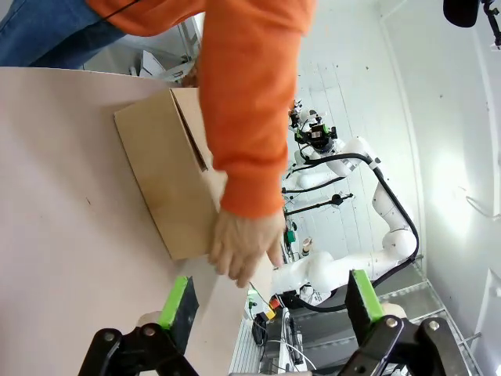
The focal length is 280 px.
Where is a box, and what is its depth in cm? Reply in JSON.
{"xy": [160, 128], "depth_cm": 36.1}
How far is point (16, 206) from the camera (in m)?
0.194
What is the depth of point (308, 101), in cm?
308.1
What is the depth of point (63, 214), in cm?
25.0
